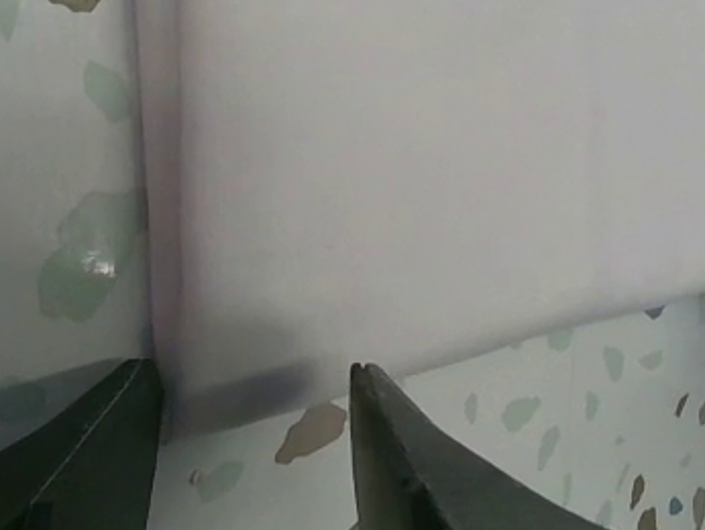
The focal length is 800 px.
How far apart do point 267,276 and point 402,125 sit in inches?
1.66

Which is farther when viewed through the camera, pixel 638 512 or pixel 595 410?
pixel 638 512

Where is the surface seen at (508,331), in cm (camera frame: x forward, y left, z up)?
(19.3, -3.7, -1.6)

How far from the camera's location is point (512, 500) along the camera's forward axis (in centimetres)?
8.7

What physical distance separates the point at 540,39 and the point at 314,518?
0.123 m

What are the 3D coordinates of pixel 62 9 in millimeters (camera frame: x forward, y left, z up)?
(128, 48, 43)

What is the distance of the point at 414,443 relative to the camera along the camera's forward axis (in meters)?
0.103

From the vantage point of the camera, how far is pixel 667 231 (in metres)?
0.227

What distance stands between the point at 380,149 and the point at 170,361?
5.8 centimetres

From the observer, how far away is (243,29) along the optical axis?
137 millimetres

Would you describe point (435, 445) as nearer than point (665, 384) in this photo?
Yes

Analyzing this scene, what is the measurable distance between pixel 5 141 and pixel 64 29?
0.021 meters

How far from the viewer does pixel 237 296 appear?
0.143 meters

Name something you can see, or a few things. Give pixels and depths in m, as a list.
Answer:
- white t-shirt (465,60): 0.170 m

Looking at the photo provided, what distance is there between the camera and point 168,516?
15.9cm

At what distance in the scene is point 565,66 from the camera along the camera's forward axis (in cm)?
19.1

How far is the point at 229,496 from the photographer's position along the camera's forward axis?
0.553ft

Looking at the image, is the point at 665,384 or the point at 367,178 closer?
the point at 367,178
